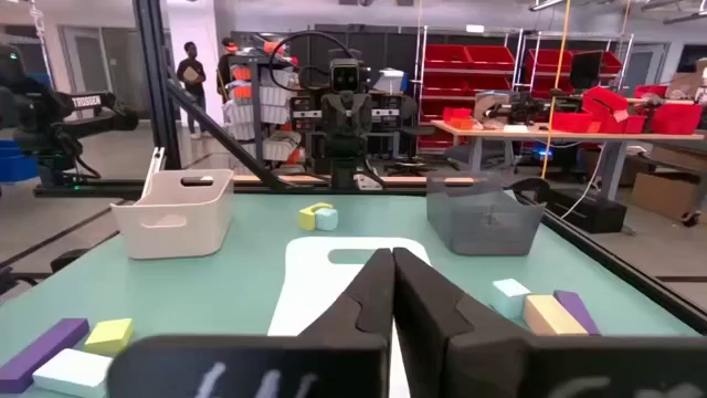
- farther-by the spot at pixel (432,105) vs the spot at pixel (207,311): 3.36 meters
- camera range to the spot at pixel (271,103): 2.56 meters
- distance camera to the spot at pixel (62,22): 3.45 meters
